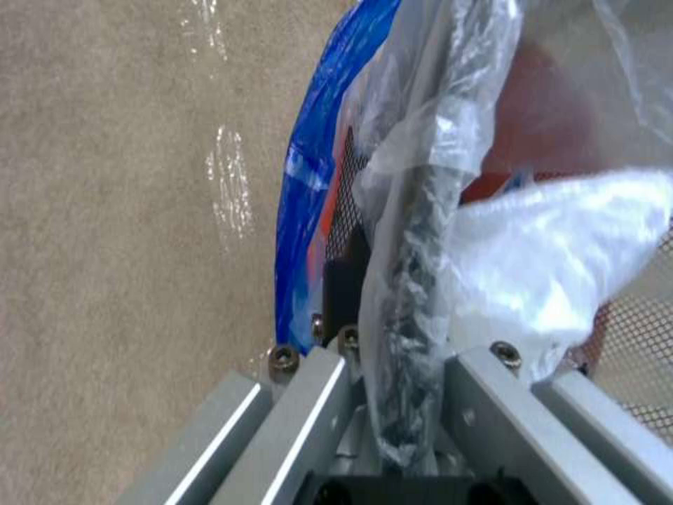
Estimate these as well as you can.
Question: Of the spot at x=187, y=169 and the spot at x=308, y=41, which is a longer way from the camera?
Answer: The spot at x=308, y=41

Question: Compared to the spot at x=284, y=440, how much farther from the lens is the spot at x=86, y=463?
Answer: 253 mm

Question: the spot at x=93, y=407 further than 760 mm from cam
True or false?
Answer: False

Question: So how far away from us is the spot at x=186, y=85 in this picture?
Answer: 375 mm

Question: Range to the spot at x=112, y=459?
Answer: 332 mm

Question: dist the spot at x=284, y=440 to the spot at x=112, y=459?
Answer: 355 mm

